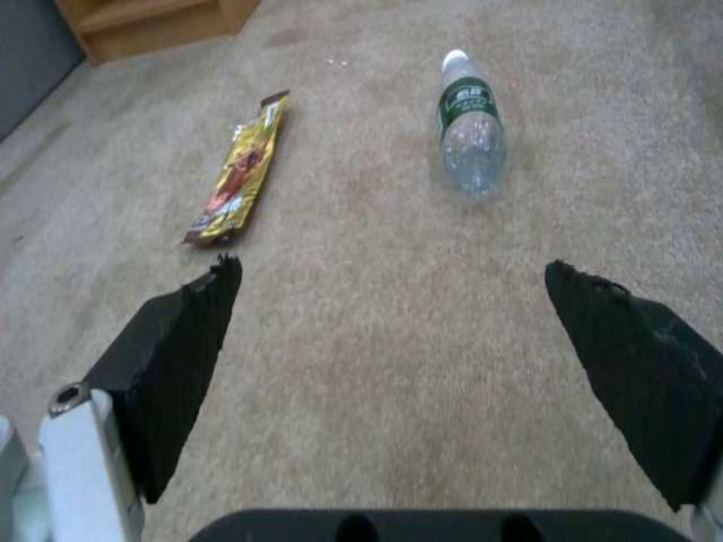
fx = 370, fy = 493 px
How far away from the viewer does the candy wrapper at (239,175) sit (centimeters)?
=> About 46.0 centimeters
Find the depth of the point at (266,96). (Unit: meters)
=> About 0.573 meters
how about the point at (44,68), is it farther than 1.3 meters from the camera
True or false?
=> False
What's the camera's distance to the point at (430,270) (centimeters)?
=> About 32.0 centimeters
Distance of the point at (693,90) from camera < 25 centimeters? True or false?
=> False
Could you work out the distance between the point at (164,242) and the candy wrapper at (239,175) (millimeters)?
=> About 106 millimeters
